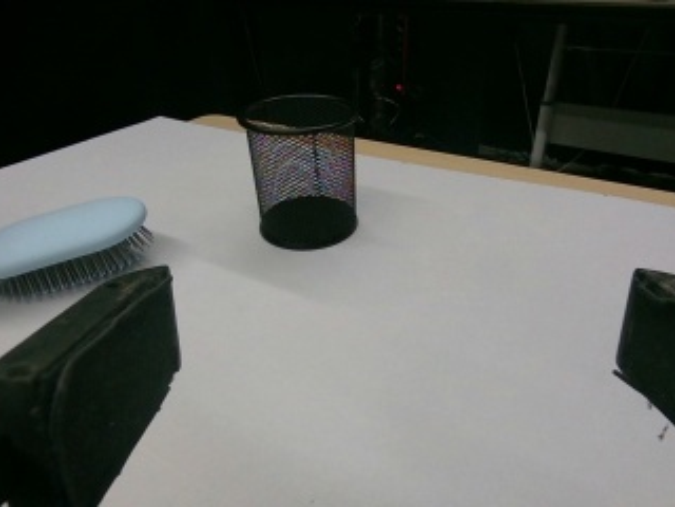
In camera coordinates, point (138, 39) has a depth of 1398 millimeters.
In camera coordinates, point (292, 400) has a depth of 241 millimeters.
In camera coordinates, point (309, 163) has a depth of 323 millimeters.
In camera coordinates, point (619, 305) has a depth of 288 millimeters.
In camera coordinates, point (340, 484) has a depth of 201 millimeters.
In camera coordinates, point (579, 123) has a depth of 1548 millimeters.
